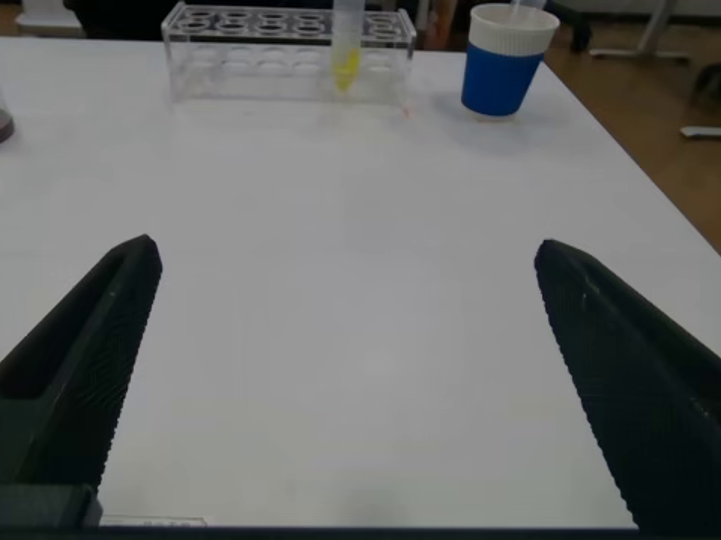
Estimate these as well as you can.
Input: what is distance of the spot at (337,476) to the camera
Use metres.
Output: 0.225 m
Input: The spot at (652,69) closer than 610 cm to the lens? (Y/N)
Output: Y
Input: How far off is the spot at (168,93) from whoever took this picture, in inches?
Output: 19.6 in
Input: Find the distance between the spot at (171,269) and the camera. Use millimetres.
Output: 310 mm
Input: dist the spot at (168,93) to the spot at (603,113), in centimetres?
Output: 225.3 cm
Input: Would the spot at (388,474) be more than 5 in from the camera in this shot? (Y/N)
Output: Y
